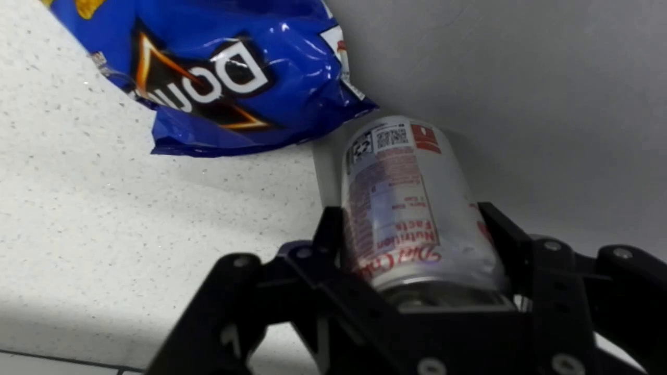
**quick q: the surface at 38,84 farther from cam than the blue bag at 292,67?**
yes

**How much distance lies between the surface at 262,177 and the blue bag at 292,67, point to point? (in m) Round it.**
0.10 m

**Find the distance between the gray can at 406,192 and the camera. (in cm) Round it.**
14 cm

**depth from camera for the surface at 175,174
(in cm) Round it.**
25 cm

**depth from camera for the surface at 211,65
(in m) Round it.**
0.16 m

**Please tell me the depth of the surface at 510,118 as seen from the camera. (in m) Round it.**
0.23 m

